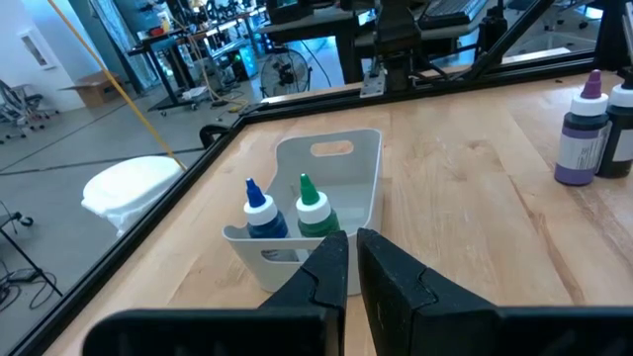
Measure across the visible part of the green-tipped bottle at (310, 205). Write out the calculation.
True span ~ 2.7 cm
Edge pixels: (298, 210), (328, 200)
Span in the image = sqrt((328 - 298)**2 + (210 - 200)**2) = 32 px
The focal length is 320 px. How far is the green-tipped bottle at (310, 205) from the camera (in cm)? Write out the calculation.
Distance = focal length * true span / span in the image = 320 * 2.7 / 32 = 27.0 cm
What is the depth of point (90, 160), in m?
3.31
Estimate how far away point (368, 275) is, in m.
0.09
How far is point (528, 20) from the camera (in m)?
0.57
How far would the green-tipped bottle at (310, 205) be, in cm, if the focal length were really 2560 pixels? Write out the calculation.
Distance = focal length * true span / span in the image = 2560 * 2.7 / 32 = 216.0 cm
